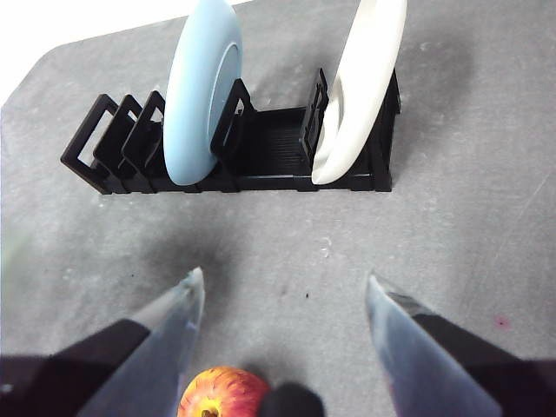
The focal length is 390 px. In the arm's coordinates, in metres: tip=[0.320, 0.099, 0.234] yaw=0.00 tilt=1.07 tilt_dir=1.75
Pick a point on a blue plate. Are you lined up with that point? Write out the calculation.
Blue plate: at (209, 51)
Spot straight below the gripper: (373, 414)
Gap right in the picture ≈ -0.084 m
Gap up in the picture ≈ 0.260 m
Picture right, in the arm's axes = (cos(yaw), sin(yaw)) = (cos(0.00), sin(0.00)) = (1.000, 0.000)
Picture up, in the arm's axes = (-sin(yaw), cos(yaw)) = (0.000, 1.000)
Move = gap right * picture right + gap up * picture up = -0.084 * (1.000, 0.000) + 0.260 * (0.000, 1.000) = (-0.084, 0.260) m
New position = tip + move = (0.320, 0.099) + (-0.084, 0.260) = (0.236, 0.359) m
Length of the move = sqrt((-0.084)^2 + 0.260^2) = 0.273 m
Lined up (within 0.02 m)? 0.273 >= 0.02, so no
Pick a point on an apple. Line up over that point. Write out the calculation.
Apple: at (222, 391)
Spot straight below the gripper: (373, 414)
Gap right in the picture ≈ -0.099 m
Gap up in the picture ≈ 0.009 m
Picture right, in the arm's axes = (cos(yaw), sin(yaw)) = (cos(0.00), sin(0.00)) = (1.000, 0.000)
Picture up, in the arm's axes = (-sin(yaw), cos(yaw)) = (0.000, 1.000)
Move = gap right * picture right + gap up * picture up = -0.099 * (1.000, 0.000) + 0.009 * (0.000, 1.000) = (-0.099, 0.009) m
New position = tip + move = (0.320, 0.099) + (-0.099, 0.009) = (0.221, 0.108) m
Length of the move = sqrt((-0.099)^2 + 0.009^2) = 0.099 m
Lined up to begin with (within 0.02 m)? 0.099 >= 0.02, so no
